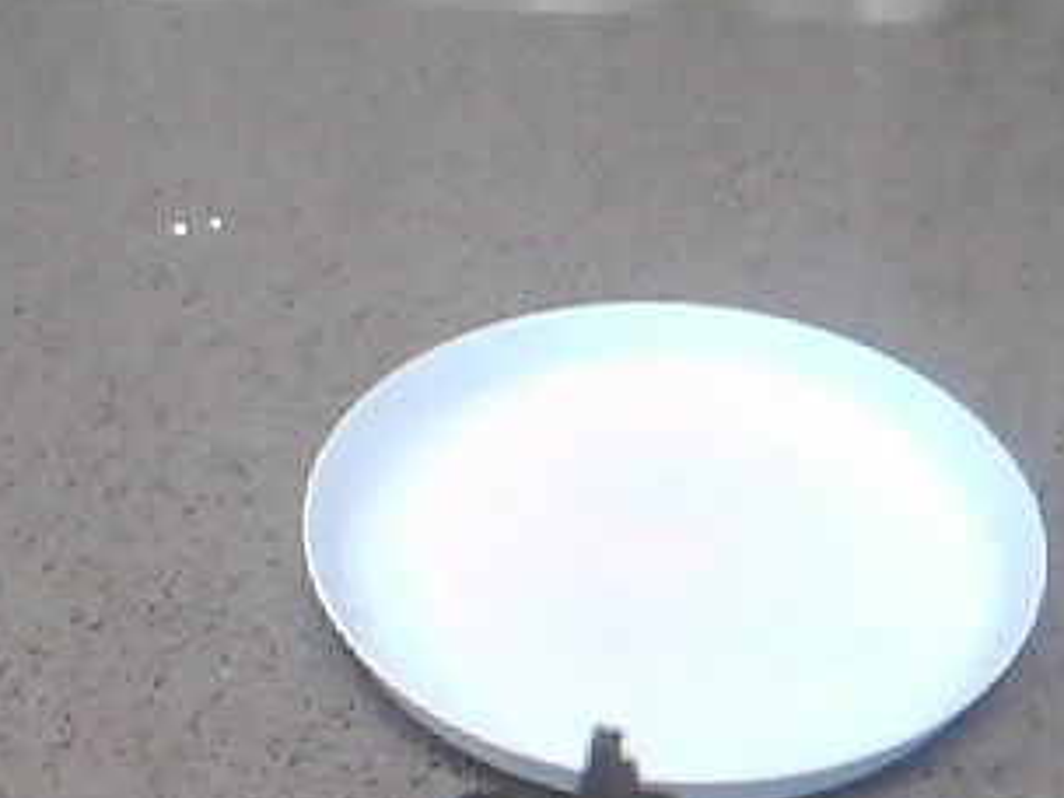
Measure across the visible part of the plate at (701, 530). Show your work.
Physical span ~ 18.1 cm
Edge pixels: (305, 498), (1036, 604)
Span in pixels = sqrt((1036 - 305)**2 + (604 - 498)**2) = 739 px
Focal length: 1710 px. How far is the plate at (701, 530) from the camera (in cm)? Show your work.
Depth = focal length * physical span / span in pixels = 1710 * 18.1 / 739 = 41.9 cm
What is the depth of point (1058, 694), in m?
0.411
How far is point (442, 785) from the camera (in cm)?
38.4
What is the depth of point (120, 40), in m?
0.670
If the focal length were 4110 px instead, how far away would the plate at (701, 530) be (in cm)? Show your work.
Depth = focal length * physical span / span in pixels = 4110 * 18.1 / 739 = 100.7 cm
